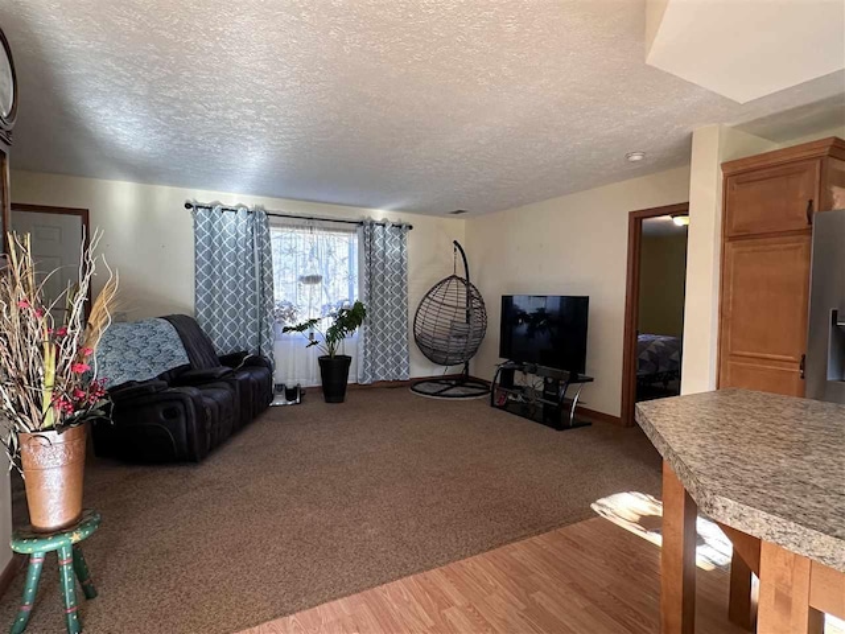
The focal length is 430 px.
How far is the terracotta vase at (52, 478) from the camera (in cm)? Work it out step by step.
Edges: (52, 430), (52, 531)
Actual size ≈ 35.7 cm
Size in the image = 531 − 430 = 101 px
Distance = focal length × actual size ÷ size in the image = 430 × 35.7 ÷ 101 = 152.0 cm
